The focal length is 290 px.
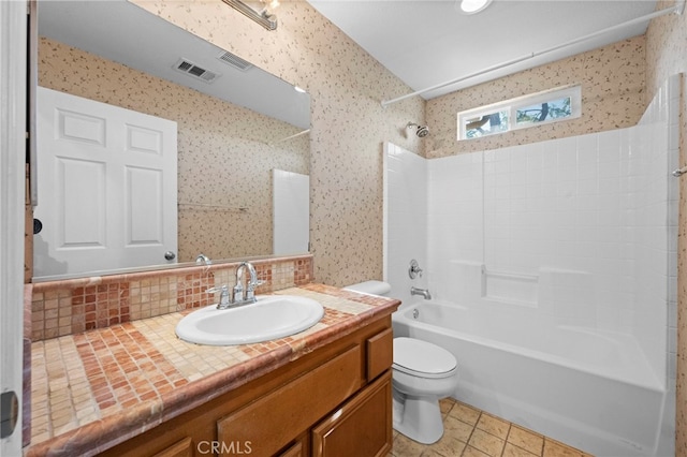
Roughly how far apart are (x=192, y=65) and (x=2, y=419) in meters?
1.33

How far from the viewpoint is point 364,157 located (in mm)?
2154

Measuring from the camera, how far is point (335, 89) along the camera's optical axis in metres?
1.91

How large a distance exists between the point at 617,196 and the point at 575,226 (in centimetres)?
31

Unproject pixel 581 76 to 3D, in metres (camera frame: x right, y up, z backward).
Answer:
(1.83, 1.17, -2.24)

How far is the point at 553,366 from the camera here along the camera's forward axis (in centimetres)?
162

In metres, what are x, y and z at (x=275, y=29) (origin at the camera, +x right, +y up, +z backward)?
(-0.36, 1.04, -1.53)

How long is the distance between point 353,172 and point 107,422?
5.84 feet

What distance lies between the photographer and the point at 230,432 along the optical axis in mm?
711

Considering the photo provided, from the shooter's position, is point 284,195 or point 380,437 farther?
point 284,195

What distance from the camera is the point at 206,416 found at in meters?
0.68

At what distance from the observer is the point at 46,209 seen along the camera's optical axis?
0.90 metres

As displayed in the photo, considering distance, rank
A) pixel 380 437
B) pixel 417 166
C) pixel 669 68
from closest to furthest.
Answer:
pixel 380 437, pixel 669 68, pixel 417 166

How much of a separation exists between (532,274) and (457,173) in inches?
42.2

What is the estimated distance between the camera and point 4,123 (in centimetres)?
30

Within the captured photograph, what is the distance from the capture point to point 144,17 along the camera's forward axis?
43.9 inches

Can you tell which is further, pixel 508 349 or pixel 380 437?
pixel 508 349

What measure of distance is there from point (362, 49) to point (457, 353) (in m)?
2.23

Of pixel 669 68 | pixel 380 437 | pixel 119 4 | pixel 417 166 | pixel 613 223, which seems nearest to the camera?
pixel 119 4

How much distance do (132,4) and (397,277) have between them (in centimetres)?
222

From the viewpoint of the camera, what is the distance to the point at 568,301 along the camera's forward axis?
2.22m

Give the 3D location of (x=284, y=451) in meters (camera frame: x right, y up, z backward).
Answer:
(-0.17, -0.65, -0.85)

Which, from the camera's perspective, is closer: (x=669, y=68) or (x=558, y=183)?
(x=669, y=68)
